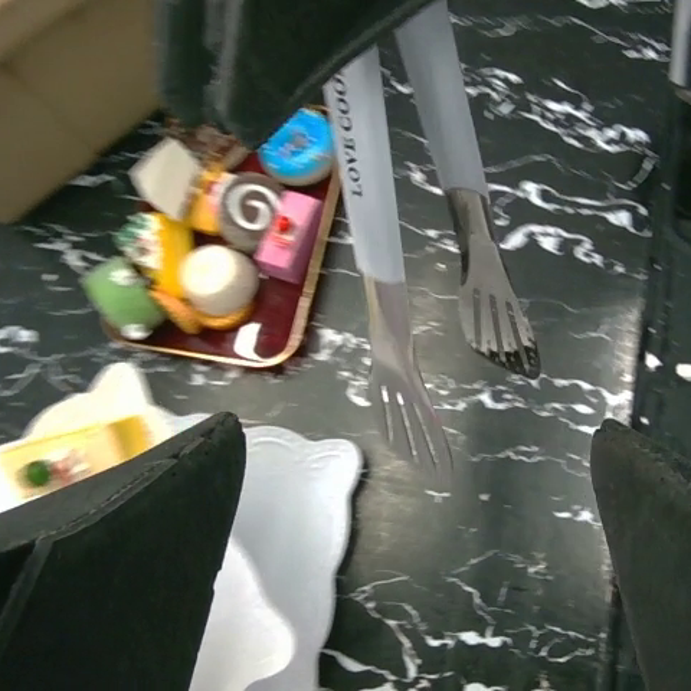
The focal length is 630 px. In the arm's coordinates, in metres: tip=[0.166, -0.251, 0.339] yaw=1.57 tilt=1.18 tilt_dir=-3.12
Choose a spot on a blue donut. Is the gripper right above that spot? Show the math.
Blue donut: pixel (298, 150)
Going straight down, the gripper lands at: (450, 505)
Error right in the image ≈ -0.122 m
Error up in the image ≈ 0.290 m
Image right, in the arm's axes = (cos(yaw), sin(yaw)) = (cos(1.57), sin(1.57)) = (0.001, 1.000)
Image up, in the arm's axes = (-sin(yaw), cos(yaw)) = (-1.000, 0.001)
Move = error right * image right + error up * image up = -0.122 * (0.001, 1.000) + 0.290 * (-1.000, 0.001) = (-0.290, -0.122) m
New position = tip + move = (0.166, -0.251) + (-0.290, -0.122) = (-0.124, -0.373) m
Length of the move = sqrt((-0.290)^2 + (-0.122)^2) = 0.315 m
Lined up (within 0.02 m)? 0.315 >= 0.02, so no
